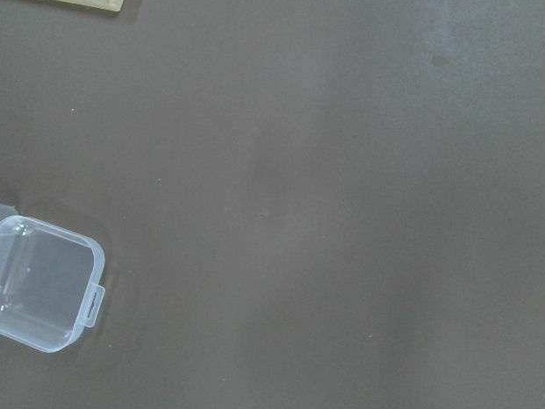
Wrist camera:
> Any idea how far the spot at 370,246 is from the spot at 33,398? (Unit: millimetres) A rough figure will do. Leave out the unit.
336
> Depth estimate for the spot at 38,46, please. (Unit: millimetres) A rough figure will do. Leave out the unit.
414
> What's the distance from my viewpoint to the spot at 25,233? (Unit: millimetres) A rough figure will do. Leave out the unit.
382
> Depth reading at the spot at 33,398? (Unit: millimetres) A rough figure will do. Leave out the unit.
373
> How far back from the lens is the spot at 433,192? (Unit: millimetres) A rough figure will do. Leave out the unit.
315
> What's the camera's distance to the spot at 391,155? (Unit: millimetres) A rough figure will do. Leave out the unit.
325
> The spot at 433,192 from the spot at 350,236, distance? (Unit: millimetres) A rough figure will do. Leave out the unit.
72
